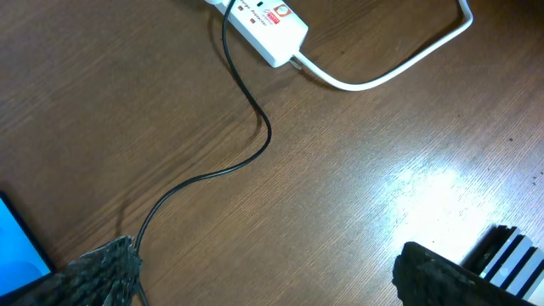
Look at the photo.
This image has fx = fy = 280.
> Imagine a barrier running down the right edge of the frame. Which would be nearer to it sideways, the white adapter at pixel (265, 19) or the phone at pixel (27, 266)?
the white adapter
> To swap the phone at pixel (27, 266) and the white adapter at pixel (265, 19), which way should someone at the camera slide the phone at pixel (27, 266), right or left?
right
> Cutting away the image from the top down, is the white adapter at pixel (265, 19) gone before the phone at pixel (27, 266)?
yes
